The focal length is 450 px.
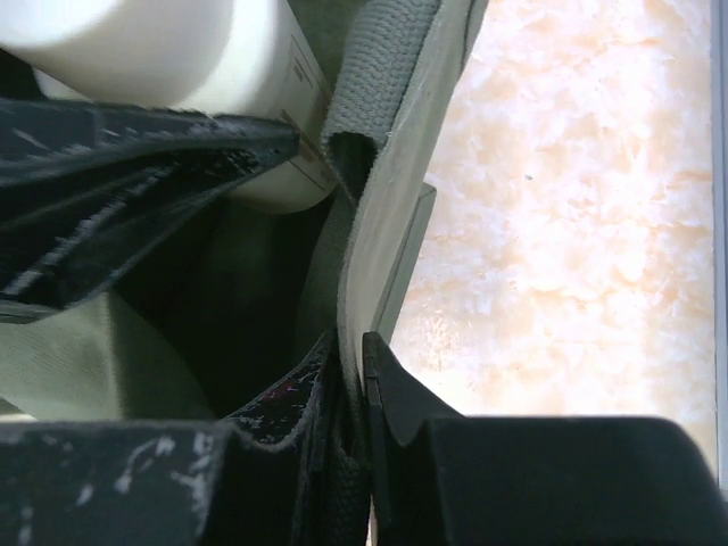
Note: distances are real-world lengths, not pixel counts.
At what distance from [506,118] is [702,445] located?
329mm

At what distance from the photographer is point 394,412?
8.1 cm

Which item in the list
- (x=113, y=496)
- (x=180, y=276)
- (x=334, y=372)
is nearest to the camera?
(x=113, y=496)

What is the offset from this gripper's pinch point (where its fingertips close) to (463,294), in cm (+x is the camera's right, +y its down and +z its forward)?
(8.9, -0.6, 23.1)

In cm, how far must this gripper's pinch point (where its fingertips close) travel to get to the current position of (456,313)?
24.4

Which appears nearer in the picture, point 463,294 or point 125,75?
point 125,75

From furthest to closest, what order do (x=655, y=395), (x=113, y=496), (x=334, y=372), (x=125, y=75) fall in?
1. (x=655, y=395)
2. (x=334, y=372)
3. (x=125, y=75)
4. (x=113, y=496)

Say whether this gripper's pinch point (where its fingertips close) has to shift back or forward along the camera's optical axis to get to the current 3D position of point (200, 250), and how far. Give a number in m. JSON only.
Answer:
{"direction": "forward", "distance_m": 0.136}

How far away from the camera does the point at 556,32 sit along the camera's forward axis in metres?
0.403

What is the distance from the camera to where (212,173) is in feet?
0.364

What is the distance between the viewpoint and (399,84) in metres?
0.108

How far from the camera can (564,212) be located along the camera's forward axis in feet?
1.275

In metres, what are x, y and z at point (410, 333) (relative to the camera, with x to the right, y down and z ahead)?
(0.039, 0.048, 0.376)

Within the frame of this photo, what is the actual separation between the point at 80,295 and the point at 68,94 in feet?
0.169

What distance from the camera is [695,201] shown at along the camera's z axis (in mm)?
394

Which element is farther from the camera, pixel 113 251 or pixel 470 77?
pixel 470 77

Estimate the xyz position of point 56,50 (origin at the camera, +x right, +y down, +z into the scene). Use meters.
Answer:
(-0.059, -0.044, 0.085)

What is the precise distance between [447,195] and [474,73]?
11.5cm

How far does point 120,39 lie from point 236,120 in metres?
0.028

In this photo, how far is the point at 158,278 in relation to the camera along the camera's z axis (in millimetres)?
264

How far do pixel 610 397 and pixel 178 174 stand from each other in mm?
394

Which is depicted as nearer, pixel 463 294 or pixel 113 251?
pixel 113 251

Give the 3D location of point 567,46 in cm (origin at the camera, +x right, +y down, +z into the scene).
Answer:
(18.5, -21.0, 40.2)

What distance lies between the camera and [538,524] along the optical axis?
0.030 metres

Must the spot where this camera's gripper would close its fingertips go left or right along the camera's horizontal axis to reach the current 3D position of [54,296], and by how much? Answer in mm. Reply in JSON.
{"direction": "left", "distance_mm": 74}

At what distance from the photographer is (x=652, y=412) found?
0.378m
